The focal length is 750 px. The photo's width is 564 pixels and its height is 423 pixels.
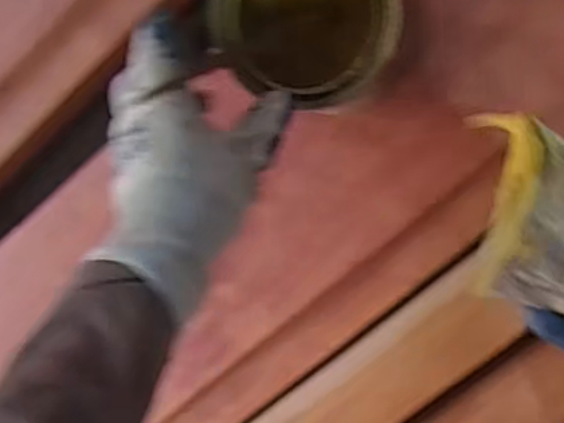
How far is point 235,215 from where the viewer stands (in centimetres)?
37.3

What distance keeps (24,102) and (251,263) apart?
240mm

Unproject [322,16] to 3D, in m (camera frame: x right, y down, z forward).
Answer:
(0.027, -0.129, 0.494)

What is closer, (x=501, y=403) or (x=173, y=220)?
(x=173, y=220)

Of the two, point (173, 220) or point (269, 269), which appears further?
point (269, 269)

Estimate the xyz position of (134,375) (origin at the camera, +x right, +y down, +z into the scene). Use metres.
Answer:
(-0.060, 0.067, 0.311)

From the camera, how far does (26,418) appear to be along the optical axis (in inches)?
11.35

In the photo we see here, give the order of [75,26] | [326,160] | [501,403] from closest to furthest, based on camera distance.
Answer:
[501,403]
[326,160]
[75,26]

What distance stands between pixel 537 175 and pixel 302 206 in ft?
0.868

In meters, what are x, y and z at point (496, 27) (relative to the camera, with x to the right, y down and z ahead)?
(0.154, -0.132, 0.528)

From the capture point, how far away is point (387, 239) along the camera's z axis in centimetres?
57.0

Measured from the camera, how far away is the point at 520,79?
52.6 centimetres

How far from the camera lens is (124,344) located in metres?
0.308

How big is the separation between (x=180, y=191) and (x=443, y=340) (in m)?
0.225

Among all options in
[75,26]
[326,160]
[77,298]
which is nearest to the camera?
[77,298]

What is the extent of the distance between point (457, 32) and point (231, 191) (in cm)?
25.2

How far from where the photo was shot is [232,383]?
608mm

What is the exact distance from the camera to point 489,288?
1.193ft

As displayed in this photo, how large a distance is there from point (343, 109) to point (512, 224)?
0.228m

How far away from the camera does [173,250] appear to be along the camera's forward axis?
1.116ft

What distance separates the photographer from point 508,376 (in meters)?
0.496

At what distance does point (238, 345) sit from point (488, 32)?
301 millimetres

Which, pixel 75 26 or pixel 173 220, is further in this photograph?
pixel 75 26
